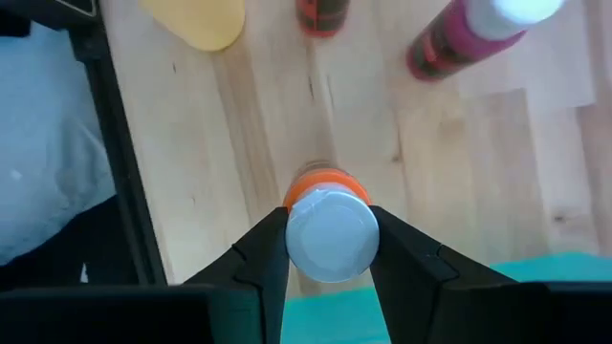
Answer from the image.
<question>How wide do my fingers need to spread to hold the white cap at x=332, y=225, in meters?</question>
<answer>0.03 meters</answer>
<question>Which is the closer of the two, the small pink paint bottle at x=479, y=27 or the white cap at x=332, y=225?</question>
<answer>The white cap</answer>
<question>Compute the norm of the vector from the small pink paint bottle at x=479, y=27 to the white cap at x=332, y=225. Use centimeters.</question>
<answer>10 centimeters</answer>
